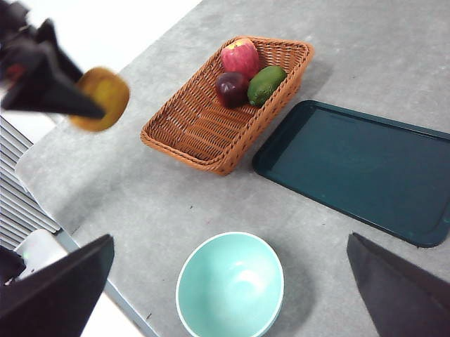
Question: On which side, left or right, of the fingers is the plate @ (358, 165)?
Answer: right

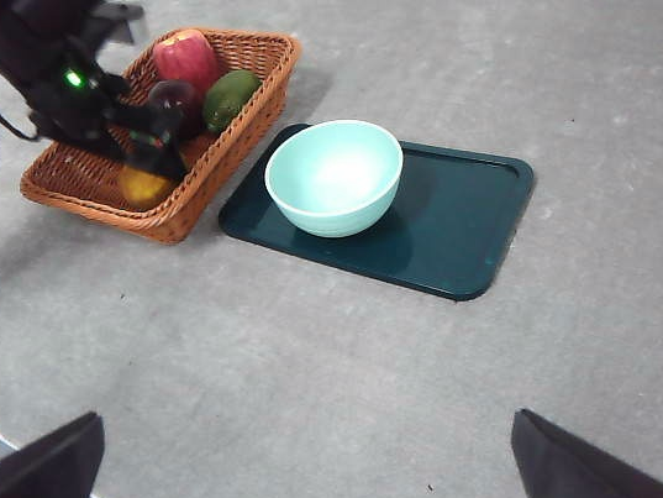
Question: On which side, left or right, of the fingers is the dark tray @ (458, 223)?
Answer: right

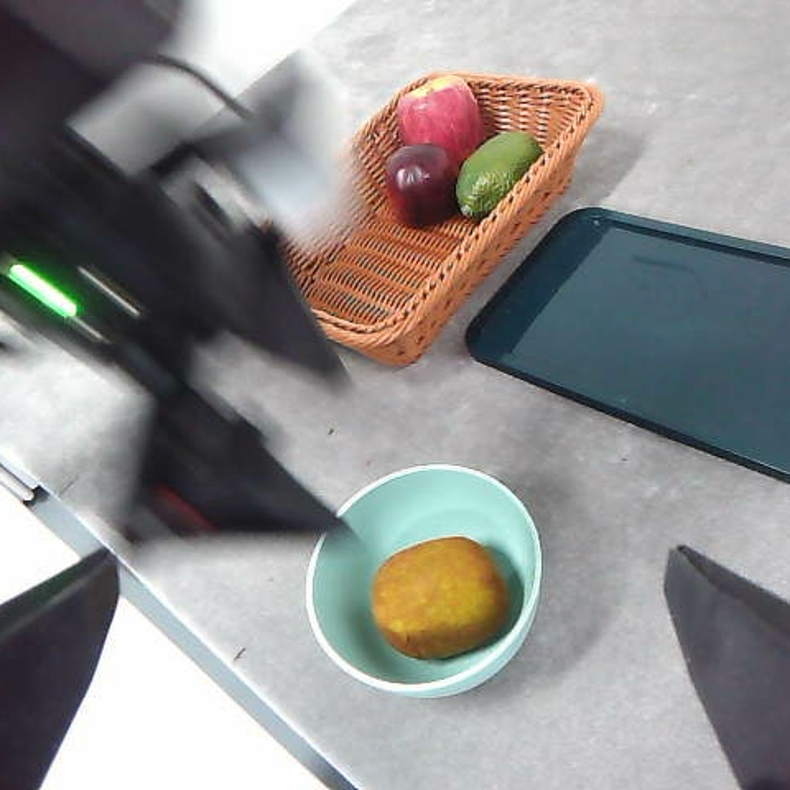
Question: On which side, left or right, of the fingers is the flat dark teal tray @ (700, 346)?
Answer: right

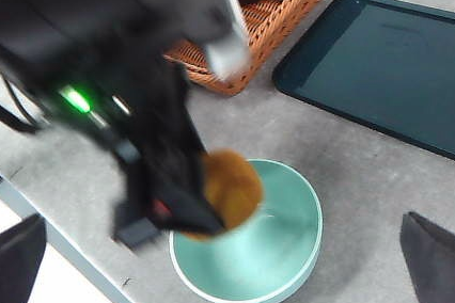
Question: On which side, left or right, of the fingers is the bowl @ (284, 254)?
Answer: right

